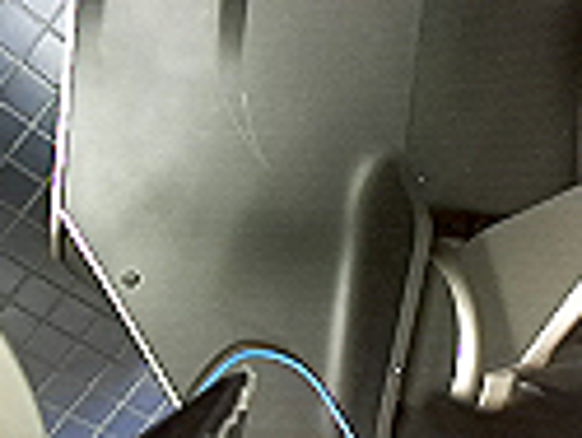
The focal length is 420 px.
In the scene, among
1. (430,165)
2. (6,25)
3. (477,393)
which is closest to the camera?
(477,393)

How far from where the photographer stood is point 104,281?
0.265 m

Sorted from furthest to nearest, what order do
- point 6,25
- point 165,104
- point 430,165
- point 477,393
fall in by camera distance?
point 6,25
point 430,165
point 165,104
point 477,393

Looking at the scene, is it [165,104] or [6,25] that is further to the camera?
[6,25]

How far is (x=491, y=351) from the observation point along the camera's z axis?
0.721ft

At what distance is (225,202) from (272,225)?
35 mm

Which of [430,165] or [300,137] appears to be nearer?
[300,137]

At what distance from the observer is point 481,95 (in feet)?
1.146

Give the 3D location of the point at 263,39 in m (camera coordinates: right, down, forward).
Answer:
(-0.018, -0.118, 0.277)

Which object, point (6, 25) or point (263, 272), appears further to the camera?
point (6, 25)

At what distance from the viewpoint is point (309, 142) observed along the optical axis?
0.948 feet

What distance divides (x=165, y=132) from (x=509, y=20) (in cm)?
30.5

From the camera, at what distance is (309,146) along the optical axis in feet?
0.949

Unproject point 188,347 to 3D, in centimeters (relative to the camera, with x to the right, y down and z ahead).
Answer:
(-6.9, 8.7, 28.1)

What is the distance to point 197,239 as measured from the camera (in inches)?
10.94

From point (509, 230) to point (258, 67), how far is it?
184 millimetres

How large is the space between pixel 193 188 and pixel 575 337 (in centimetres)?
22.8

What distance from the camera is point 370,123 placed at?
29.6 centimetres

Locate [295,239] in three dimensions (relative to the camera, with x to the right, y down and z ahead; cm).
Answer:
(0.3, 1.5, 29.2)

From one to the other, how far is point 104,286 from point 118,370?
1.378ft

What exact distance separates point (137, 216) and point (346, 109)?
158mm

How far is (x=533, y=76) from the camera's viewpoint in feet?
1.182

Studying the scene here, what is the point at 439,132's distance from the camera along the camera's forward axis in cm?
34.0
